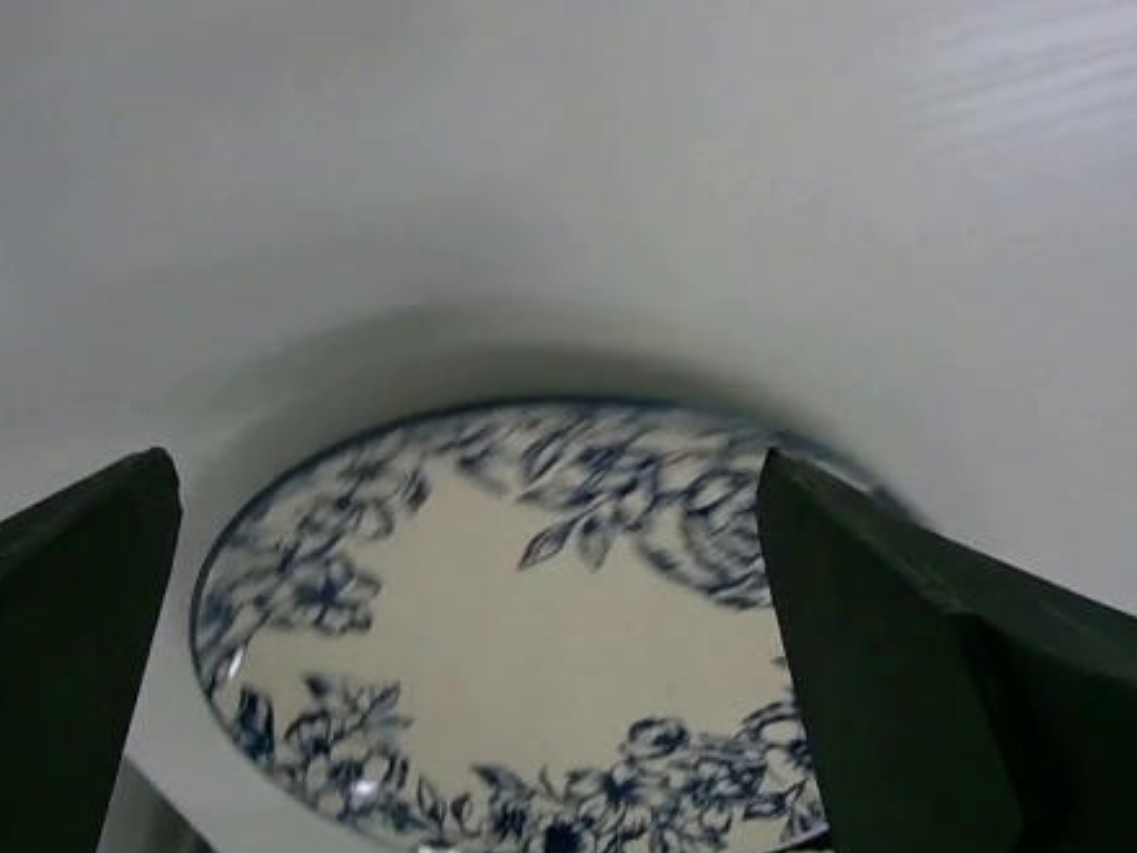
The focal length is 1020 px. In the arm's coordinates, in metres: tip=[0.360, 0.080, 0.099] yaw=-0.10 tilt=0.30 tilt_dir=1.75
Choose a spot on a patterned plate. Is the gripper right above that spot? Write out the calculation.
Patterned plate: at (487, 629)
Spot straight below the gripper: (512, 212)
Offset right in the image ≈ -0.008 m
Offset up in the image ≈ -0.134 m
Image right, in the arm's axes = (cos(yaw), sin(yaw)) = (cos(-0.10), sin(-0.10)) = (0.995, -0.100)
Image up, in the arm's axes = (-sin(yaw), cos(yaw)) = (0.100, 0.995)
Move = offset right × image right + offset up × image up = -0.008 × (0.995, -0.100) + (-0.134) × (0.100, 0.995) = (-0.021, -0.133) m
New position = tip + move = (0.360, 0.080) + (-0.021, -0.133) = (0.339, -0.053) m
Distance to move = √((-0.021)² + (-0.133)²) = 0.135 m
Lined up (within 0.02 m)? 0.135 ≥ 0.02, so no
